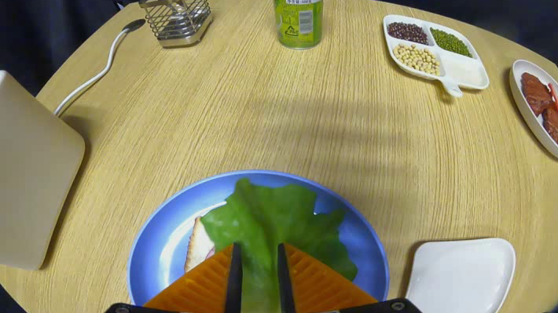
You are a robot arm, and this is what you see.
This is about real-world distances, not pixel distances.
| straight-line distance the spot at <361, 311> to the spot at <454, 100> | 0.310 metres |
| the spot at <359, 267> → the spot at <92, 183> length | 0.306 metres |
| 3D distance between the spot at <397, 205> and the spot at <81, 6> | 1.057 metres |
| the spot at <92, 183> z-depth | 0.254 metres |
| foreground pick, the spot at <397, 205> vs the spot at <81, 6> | the spot at <397, 205> |
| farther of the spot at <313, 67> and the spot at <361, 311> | the spot at <313, 67> |
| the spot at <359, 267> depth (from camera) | 0.177 metres |
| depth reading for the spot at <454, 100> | 0.267 metres |
